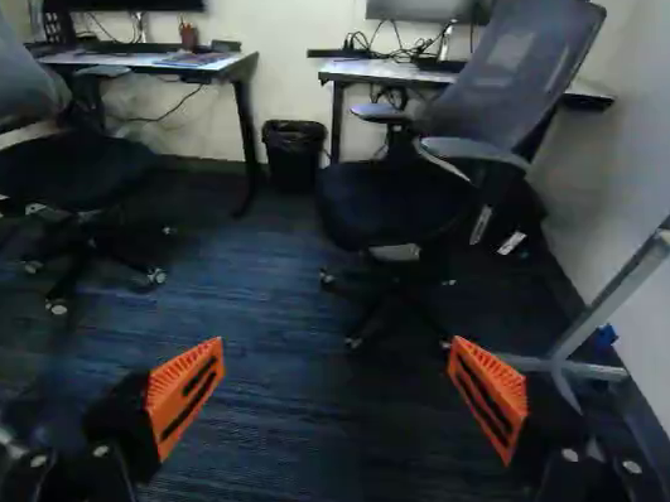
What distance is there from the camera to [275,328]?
1184 mm

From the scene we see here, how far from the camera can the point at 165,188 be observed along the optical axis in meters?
2.00

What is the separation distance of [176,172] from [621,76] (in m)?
2.50

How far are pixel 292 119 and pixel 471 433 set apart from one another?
6.262ft

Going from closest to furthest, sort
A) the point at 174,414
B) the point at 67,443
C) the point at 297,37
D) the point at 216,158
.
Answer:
the point at 174,414
the point at 67,443
the point at 297,37
the point at 216,158

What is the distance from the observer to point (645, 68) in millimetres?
1160

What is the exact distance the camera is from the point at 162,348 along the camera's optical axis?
1.08m

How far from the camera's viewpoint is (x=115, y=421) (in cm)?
10.5

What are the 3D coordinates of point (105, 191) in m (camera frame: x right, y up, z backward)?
(-0.770, 0.199, -1.010)

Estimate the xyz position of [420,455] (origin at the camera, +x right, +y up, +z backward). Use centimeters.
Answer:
(25.5, -61.0, -84.8)

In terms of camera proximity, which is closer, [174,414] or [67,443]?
[174,414]

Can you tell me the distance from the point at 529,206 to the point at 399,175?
3.002ft

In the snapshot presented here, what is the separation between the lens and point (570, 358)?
1.12 meters

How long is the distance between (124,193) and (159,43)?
3.921 feet

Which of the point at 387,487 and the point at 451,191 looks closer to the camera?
the point at 387,487

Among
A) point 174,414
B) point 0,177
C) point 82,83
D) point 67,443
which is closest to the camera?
point 174,414

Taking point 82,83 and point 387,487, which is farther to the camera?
point 82,83

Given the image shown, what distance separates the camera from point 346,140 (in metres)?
2.01

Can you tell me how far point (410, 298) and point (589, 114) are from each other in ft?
3.91

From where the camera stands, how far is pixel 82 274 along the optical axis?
1.35m

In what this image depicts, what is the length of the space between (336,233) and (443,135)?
0.44 meters

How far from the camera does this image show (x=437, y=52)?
5.357 feet

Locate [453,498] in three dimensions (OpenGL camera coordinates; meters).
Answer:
(0.325, -0.678, -0.766)
